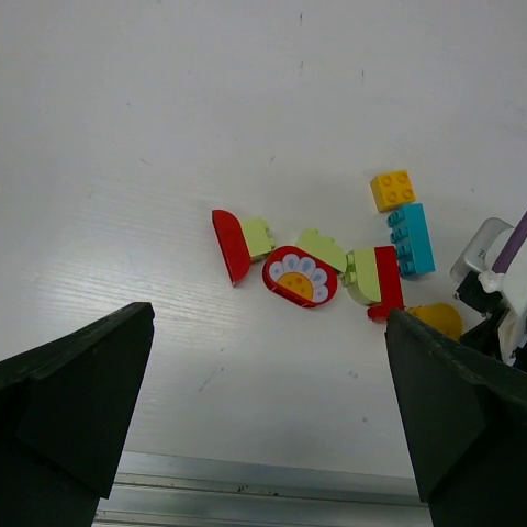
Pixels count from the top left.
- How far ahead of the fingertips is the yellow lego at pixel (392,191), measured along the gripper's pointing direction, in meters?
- 0.224 meters
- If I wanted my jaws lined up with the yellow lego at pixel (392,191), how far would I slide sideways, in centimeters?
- right by 10.3 centimeters
